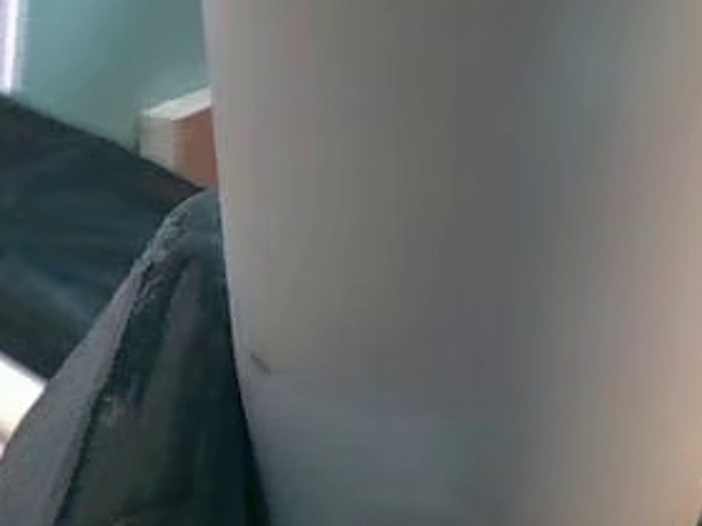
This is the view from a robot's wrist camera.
The range from the camera to the spot at pixel (372, 286) is 2 inches.
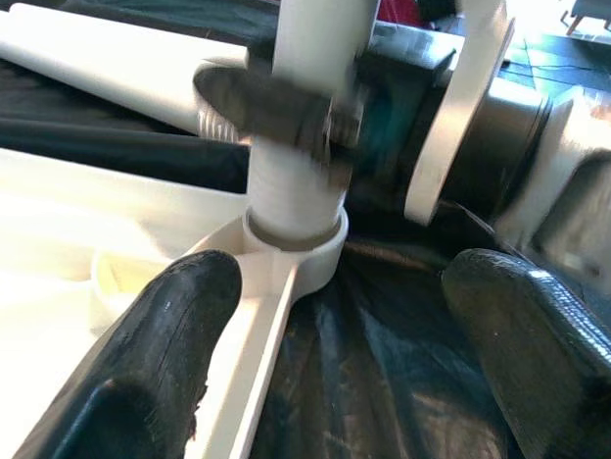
The range from the camera to the spot at pixel (201, 83) is 6 inches.
